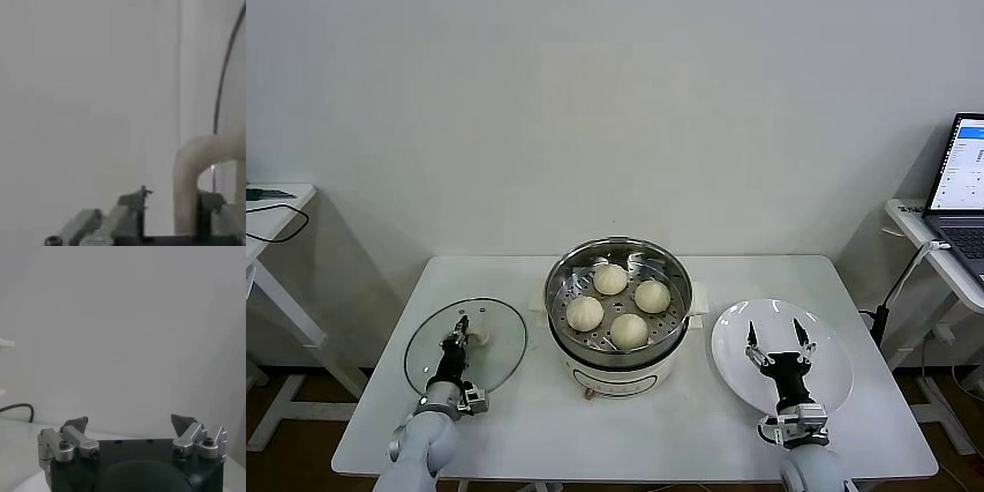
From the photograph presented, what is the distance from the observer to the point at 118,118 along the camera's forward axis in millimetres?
494

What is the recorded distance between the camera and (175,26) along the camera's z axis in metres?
0.471

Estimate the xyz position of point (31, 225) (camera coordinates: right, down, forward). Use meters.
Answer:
(-0.118, 0.134, 0.513)

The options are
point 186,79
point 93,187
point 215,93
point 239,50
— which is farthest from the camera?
point 93,187

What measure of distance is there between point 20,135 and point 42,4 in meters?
0.161

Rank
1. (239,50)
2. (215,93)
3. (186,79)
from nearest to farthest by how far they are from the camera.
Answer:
(239,50)
(215,93)
(186,79)

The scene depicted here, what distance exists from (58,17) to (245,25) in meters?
0.251

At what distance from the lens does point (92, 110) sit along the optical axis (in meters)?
0.488

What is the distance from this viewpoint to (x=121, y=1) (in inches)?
17.98

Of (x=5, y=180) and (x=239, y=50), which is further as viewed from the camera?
(x=5, y=180)

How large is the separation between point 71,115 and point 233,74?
0.798ft

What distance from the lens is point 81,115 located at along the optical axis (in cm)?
48.7

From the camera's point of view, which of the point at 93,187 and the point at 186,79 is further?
the point at 93,187

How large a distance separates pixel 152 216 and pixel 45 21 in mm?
294

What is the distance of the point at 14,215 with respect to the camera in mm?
507

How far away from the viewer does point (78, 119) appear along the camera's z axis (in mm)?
489

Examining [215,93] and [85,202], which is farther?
[85,202]

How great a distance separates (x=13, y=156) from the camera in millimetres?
488

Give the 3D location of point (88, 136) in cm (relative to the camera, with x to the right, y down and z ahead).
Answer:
(-4.3, 1.7, 49.5)

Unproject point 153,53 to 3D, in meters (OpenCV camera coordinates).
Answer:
(0.039, -0.087, 0.477)

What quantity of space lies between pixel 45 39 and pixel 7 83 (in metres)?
0.069

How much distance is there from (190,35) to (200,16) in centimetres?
4.1

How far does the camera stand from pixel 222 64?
0.319 m
